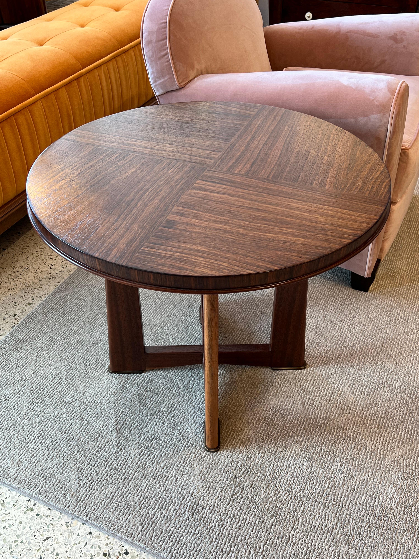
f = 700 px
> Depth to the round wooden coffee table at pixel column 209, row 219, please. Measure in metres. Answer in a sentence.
The distance from the camera to the round wooden coffee table at pixel column 209, row 219 is 1.39 m.
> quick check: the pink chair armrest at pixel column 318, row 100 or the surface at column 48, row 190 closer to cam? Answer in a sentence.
From the camera's viewpoint, the closer of the pink chair armrest at pixel column 318, row 100 and the surface at column 48, row 190 is the surface at column 48, row 190.
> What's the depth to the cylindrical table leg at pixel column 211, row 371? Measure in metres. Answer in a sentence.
In this image, the depth of the cylindrical table leg at pixel column 211, row 371 is roughly 1.61 m.
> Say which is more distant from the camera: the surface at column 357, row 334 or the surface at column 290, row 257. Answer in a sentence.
Depth comparison of the surface at column 357, row 334 and the surface at column 290, row 257: the farther is the surface at column 357, row 334.
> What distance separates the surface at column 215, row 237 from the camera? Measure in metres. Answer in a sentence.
Relative to the camera, the surface at column 215, row 237 sits at a depth of 1.34 m.
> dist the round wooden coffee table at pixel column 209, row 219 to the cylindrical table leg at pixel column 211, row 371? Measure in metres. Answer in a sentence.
Going straight from the round wooden coffee table at pixel column 209, row 219 to the cylindrical table leg at pixel column 211, row 371 covers 0.40 m.
